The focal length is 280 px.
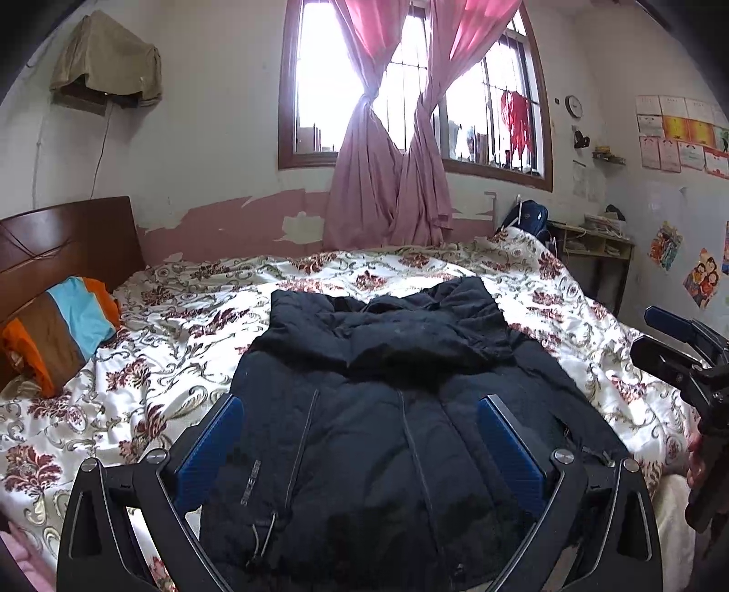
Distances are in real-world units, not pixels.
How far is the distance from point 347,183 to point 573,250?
1.347 meters

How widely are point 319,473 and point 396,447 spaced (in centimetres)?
8.9

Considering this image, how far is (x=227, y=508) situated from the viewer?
0.646ft

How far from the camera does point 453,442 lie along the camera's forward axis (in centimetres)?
27.7

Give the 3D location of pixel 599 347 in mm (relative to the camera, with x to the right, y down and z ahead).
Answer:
(607, 73, 517)

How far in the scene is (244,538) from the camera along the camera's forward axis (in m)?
0.174

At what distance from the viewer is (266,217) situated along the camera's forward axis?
1.323m

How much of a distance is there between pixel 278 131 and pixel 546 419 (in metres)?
1.520

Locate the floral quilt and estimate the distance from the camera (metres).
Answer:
[182,319], 0.717 metres

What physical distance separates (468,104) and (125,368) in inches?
80.09

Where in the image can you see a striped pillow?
[64,328]

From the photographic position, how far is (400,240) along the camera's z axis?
4.641 ft

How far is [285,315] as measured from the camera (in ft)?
1.549

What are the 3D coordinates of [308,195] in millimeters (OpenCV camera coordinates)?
(-264, -627, 1315)

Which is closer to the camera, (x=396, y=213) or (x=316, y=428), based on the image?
(x=316, y=428)

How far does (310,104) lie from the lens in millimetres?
1153

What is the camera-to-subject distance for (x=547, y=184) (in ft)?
4.842

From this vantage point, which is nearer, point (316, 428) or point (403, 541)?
point (403, 541)

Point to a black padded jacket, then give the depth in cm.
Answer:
[387, 410], 34.1 cm

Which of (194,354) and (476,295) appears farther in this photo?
(476,295)
